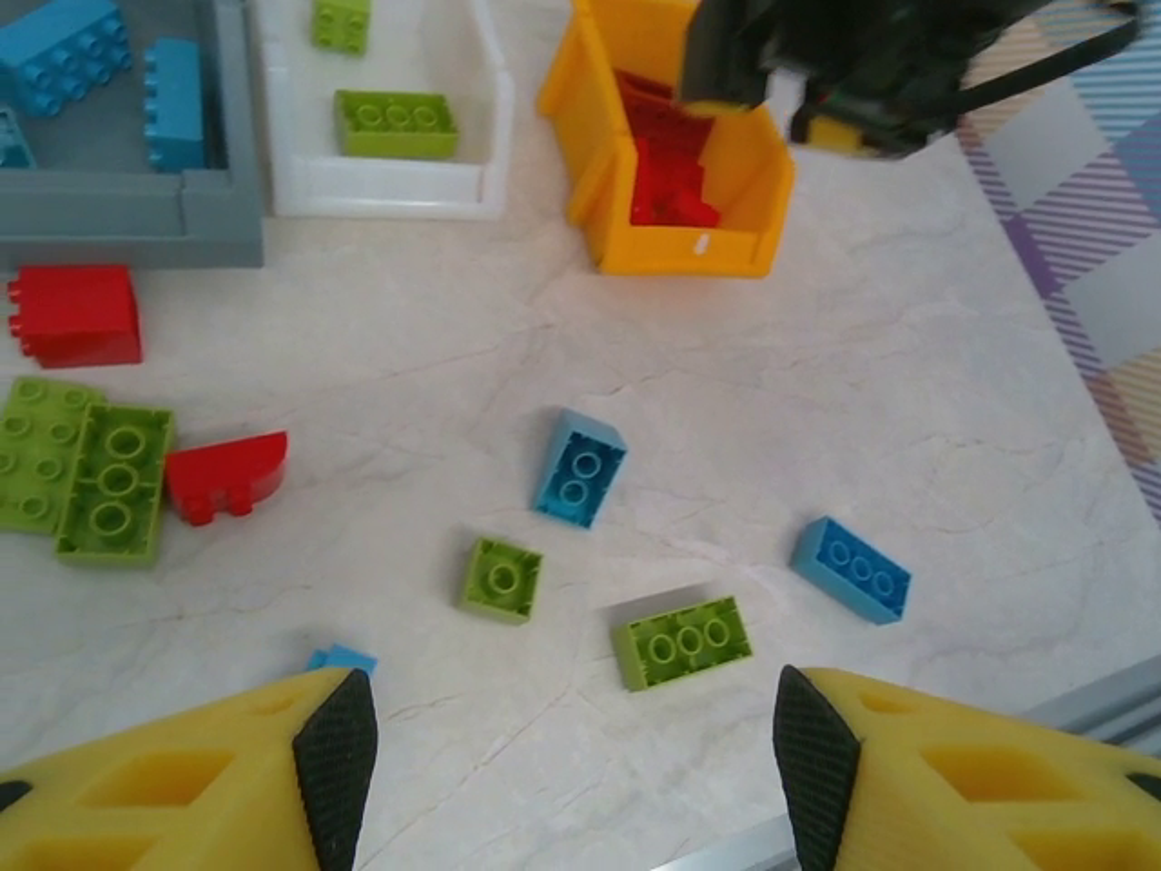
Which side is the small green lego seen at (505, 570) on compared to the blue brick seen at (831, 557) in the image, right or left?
left
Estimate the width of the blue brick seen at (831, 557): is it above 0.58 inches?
yes
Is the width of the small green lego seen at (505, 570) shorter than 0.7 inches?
no
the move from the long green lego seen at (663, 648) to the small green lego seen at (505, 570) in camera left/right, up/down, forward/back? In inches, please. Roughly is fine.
left by 3, up by 2, back by 1
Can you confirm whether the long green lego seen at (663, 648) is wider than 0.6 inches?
yes
